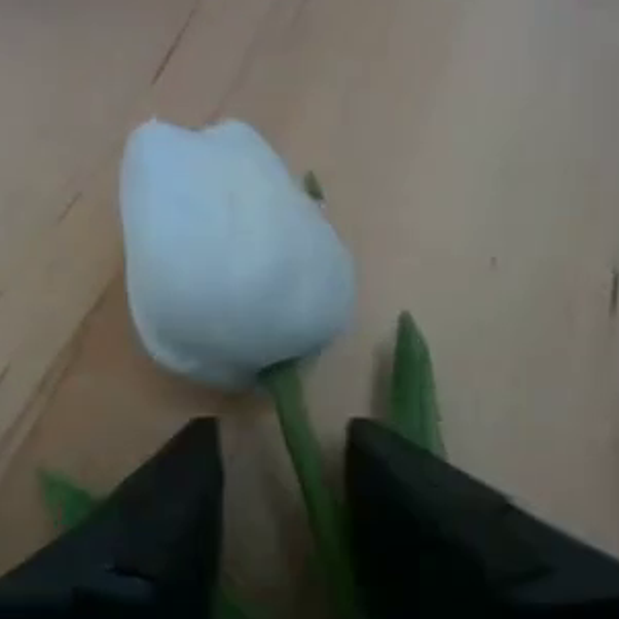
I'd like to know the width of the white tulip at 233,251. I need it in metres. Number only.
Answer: 0.033
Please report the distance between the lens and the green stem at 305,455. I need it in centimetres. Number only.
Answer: 10.3
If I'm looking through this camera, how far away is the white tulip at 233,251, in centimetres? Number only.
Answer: 9.2
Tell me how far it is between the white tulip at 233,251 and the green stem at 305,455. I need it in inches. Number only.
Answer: 1.3
